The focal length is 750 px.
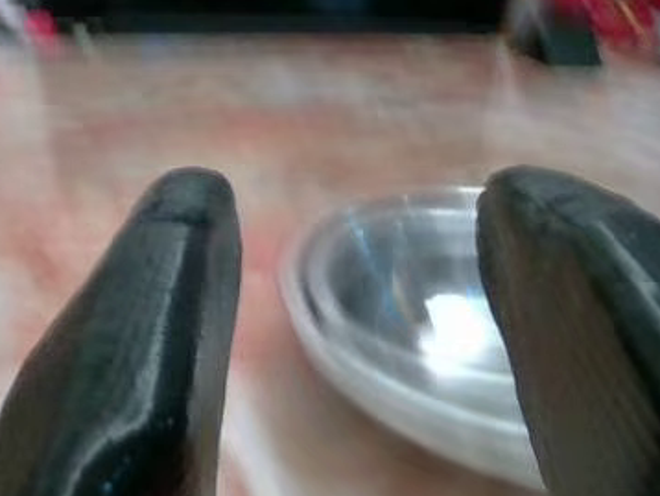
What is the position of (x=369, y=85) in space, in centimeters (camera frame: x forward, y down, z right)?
(85.0, -18.2, 4.4)

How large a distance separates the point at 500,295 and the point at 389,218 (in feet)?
0.683

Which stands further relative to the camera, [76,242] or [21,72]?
[21,72]

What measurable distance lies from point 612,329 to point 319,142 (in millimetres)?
563

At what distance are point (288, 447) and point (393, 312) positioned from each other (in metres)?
0.061

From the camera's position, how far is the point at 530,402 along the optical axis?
0.279 ft

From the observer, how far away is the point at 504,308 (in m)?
0.093

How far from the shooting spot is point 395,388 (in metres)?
0.223

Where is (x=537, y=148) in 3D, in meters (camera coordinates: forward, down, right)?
(0.637, -0.082, 0.171)

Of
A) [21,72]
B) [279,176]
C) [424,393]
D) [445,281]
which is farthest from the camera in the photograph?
[21,72]

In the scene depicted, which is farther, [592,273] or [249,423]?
[249,423]

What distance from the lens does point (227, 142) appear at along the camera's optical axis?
608mm

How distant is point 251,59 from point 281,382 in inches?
29.91

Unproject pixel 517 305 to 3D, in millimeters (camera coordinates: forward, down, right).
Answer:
(88, 7, 21)

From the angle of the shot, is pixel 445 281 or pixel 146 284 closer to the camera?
pixel 146 284

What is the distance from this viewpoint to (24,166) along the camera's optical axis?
0.531 meters

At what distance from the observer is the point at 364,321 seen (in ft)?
0.863

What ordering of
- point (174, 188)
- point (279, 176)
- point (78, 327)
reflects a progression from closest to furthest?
point (78, 327), point (174, 188), point (279, 176)

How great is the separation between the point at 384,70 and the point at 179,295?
2.977ft

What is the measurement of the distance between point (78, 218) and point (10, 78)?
1.586ft

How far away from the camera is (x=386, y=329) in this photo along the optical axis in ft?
0.876

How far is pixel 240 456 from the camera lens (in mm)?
251

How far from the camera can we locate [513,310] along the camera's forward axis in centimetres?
8.9
